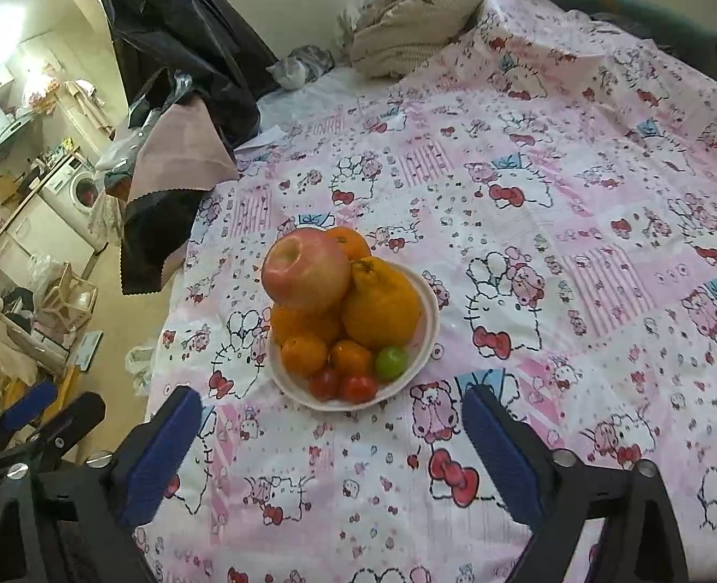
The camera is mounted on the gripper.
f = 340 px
Q: i need the depth for point 106,152
A rough figure will do.
A: I'd say 80 centimeters.
Q: Where along the depth axis is point 324,101, counting from the camera? A rough figure will do.
A: Looks like 95 centimeters.
Q: Tell me whether point 116,413 is closer to the camera than point 222,51. True or false?
A: false
Q: Next, the distance between point 116,413 and point 222,51. A rough figure will do.
A: 138 centimeters
Q: Find out if point 236,532 is farther than 20 centimeters from the camera
True or false?
A: true
